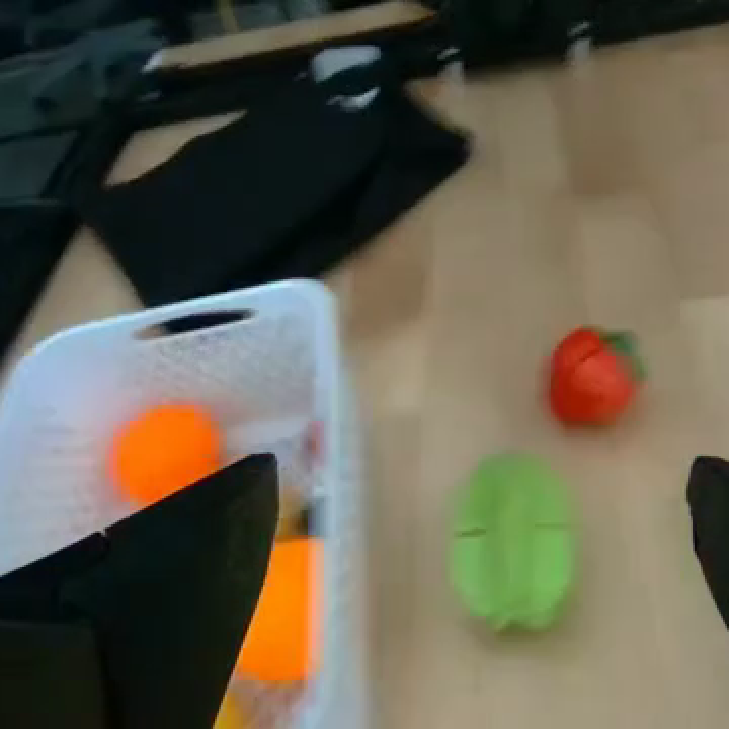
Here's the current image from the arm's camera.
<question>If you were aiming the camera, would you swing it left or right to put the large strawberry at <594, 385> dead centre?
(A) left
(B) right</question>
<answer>B</answer>
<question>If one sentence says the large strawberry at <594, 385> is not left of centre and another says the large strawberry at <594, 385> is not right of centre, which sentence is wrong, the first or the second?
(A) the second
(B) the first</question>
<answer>A</answer>
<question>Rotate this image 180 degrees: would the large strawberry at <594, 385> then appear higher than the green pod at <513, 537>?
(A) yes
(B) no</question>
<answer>B</answer>
